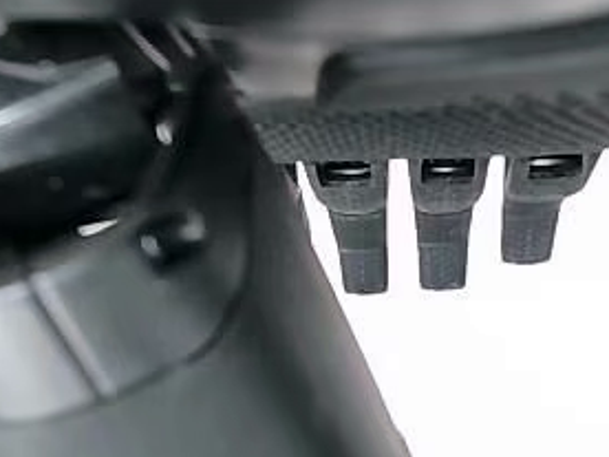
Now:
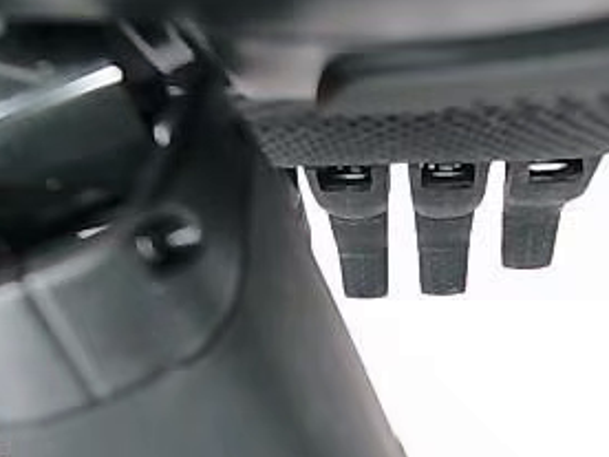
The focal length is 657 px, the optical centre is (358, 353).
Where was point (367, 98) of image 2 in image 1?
on the gripper
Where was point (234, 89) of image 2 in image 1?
on the gripper
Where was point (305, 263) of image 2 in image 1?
on the gripper
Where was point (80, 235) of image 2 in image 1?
on the gripper
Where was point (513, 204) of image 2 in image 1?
on the gripper
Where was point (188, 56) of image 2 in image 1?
on the gripper
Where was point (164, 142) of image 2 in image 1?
on the gripper
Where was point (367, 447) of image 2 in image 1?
on the gripper
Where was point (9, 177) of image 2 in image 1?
on the gripper
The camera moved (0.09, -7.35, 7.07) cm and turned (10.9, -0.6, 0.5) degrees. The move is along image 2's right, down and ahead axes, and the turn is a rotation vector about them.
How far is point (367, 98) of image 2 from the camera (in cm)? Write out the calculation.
In image 1: it moves with the camera, so can't triangulate
Depth ≈ 6.4 cm
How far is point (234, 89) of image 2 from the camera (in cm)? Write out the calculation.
In image 1: it moves with the camera, so can't triangulate
Depth ≈ 6.0 cm
